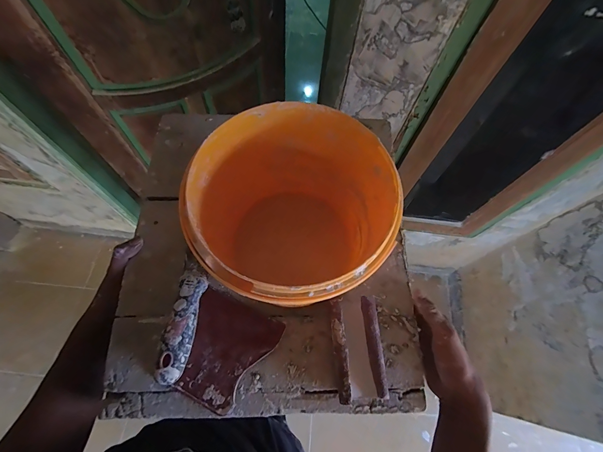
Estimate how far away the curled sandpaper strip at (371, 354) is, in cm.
29.9
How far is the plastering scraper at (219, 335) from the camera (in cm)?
29.9
